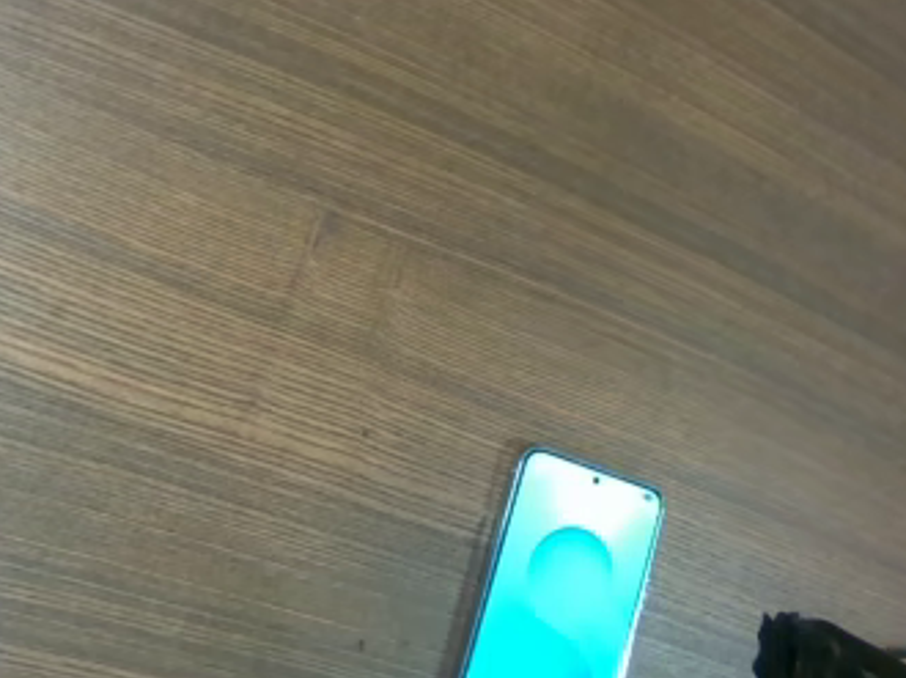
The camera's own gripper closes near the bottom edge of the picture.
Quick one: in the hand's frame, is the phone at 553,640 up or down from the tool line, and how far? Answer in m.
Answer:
down: 0.192 m
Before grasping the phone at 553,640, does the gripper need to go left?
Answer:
no
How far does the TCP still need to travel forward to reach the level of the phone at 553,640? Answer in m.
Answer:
0.198 m
